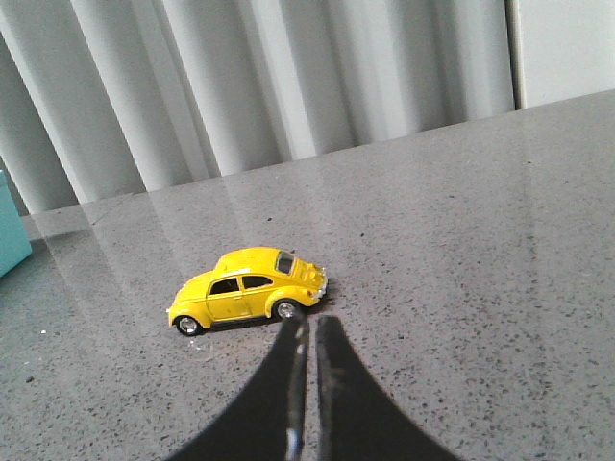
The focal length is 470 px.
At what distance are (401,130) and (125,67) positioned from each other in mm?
383

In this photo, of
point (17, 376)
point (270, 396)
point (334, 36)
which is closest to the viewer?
point (270, 396)

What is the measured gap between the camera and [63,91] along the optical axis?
67.0cm

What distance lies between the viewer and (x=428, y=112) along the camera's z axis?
0.634 meters

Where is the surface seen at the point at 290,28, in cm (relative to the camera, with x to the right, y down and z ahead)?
(-2.6, -24.0, 59.1)

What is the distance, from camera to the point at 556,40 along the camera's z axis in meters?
0.556

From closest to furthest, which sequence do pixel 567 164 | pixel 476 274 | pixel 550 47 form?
pixel 476 274 < pixel 567 164 < pixel 550 47

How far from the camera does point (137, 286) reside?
0.404m

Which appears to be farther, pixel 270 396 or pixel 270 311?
pixel 270 311

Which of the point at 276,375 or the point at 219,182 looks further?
the point at 219,182

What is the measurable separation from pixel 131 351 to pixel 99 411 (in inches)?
2.09

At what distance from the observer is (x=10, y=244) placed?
52.8cm

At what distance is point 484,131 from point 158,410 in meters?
0.466

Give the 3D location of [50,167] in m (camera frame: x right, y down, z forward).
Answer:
(-0.409, -0.082, 0.743)

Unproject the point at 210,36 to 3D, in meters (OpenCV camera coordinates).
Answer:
(-0.130, -0.239, 0.614)

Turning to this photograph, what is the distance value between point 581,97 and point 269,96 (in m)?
0.397

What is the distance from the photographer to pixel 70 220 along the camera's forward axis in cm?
66.3

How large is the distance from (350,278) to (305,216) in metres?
0.140

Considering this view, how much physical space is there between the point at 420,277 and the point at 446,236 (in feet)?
0.182

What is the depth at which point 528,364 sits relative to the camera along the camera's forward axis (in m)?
0.217

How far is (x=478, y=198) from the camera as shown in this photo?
39.3 centimetres

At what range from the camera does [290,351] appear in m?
0.092

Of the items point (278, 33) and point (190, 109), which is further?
point (190, 109)
